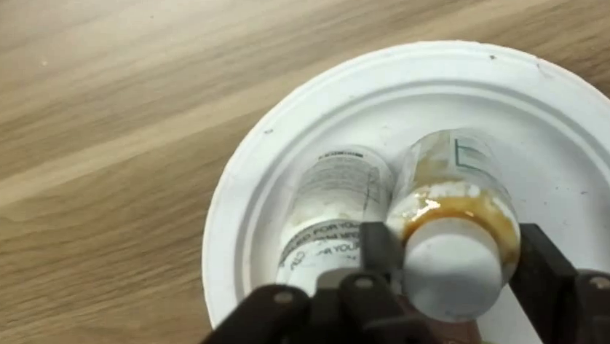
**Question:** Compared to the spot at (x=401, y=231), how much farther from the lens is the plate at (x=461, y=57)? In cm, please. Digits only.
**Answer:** 5.0

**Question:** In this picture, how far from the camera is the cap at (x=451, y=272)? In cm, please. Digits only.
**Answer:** 14.8

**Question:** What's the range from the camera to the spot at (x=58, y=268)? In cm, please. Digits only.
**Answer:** 29.4

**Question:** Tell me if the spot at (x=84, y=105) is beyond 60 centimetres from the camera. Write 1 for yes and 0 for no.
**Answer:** 0

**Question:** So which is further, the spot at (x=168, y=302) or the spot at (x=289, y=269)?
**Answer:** spot at (x=168, y=302)

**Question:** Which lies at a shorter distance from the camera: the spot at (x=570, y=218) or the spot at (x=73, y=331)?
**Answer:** spot at (x=570, y=218)

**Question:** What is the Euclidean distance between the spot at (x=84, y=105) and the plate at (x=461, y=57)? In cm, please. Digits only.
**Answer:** 17.7

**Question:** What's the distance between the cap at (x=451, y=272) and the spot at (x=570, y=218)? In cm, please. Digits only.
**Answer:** 12.3

